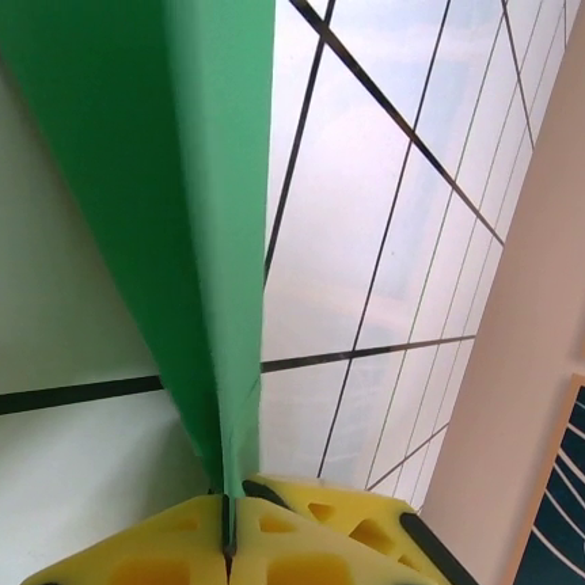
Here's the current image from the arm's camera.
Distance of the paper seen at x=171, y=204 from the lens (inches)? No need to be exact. 4
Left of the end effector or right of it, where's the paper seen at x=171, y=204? left
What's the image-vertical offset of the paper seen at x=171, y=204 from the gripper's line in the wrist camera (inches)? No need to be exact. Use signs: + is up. +2
